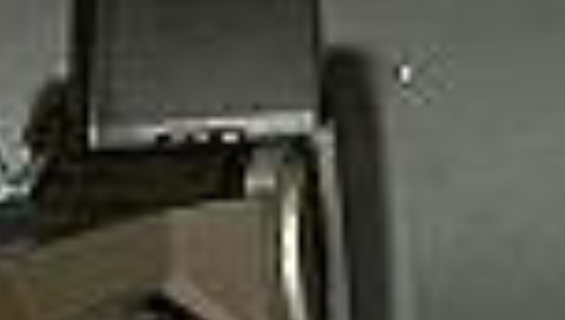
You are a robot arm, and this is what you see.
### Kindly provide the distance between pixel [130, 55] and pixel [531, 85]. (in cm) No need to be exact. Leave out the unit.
27

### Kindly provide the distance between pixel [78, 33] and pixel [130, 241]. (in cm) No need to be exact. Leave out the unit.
30

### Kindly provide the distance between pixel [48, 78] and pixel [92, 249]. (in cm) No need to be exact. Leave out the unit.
31

